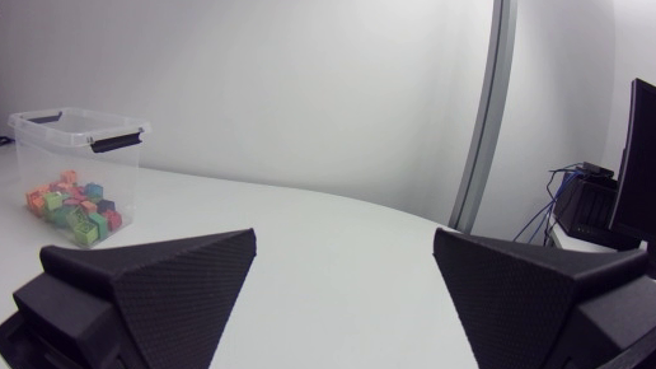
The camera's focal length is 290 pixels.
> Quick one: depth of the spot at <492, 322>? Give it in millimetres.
Approximately 63 millimetres.
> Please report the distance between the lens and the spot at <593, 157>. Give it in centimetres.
About 110.1 centimetres.
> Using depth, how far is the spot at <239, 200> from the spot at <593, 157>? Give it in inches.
Best guess: 68.5 inches.
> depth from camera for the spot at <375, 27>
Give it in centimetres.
I'd estimate 73.2 centimetres.
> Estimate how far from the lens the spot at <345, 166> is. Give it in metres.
That's 0.845 metres.
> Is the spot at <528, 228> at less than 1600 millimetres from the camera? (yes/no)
yes
